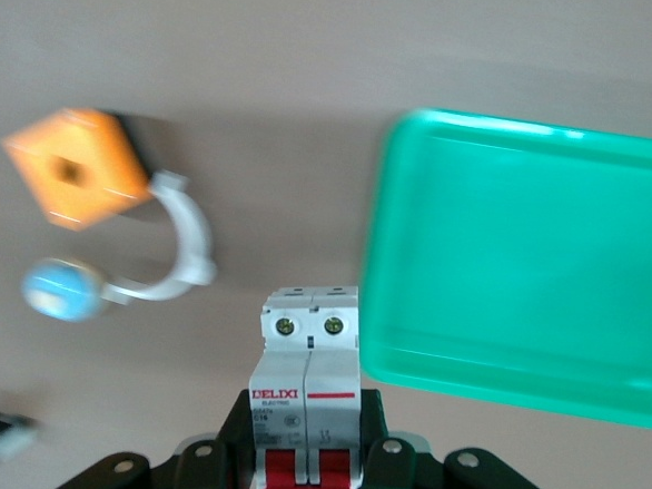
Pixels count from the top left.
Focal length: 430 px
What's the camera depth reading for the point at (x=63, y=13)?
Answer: 38.6 centimetres.
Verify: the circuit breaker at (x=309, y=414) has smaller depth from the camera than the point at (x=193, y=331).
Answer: Yes.
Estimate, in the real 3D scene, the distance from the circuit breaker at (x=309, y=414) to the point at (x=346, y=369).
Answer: 1.9 centimetres.
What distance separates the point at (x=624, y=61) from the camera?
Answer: 33.9 centimetres.
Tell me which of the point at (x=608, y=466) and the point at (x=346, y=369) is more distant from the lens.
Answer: The point at (x=608, y=466).
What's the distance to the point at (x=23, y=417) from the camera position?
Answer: 53.5 centimetres.
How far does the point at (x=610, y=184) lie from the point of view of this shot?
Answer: 36.7 centimetres.
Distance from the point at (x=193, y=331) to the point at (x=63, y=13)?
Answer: 31.9 centimetres.
